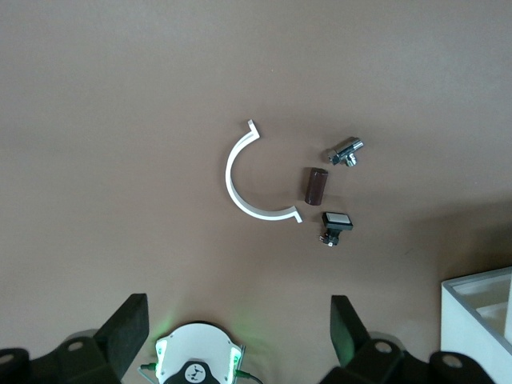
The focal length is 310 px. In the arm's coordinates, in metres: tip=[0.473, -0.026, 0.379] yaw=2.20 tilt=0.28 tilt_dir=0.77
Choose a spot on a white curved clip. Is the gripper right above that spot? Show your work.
White curved clip: at (290, 212)
Going straight down, the gripper lands at: (242, 151)
Offset right in the image ≈ 0.082 m
Offset up in the image ≈ -0.112 m
Image right, in the arm's axes = (cos(yaw), sin(yaw)) = (cos(2.20), sin(2.20)) = (-0.589, 0.808)
Image up, in the arm's axes = (-sin(yaw), cos(yaw)) = (-0.808, -0.589)
Move = offset right × image right + offset up × image up = 0.082 × (-0.589, 0.808) + (-0.112) × (-0.808, -0.589) = (0.042, 0.132) m
New position = tip + move = (0.473, -0.026) + (0.042, 0.132) = (0.515, 0.106) m
Distance to move = √(0.042² + 0.132²) = 0.139 m
Lined up (within 0.02 m)? 0.139 ≥ 0.02, so no
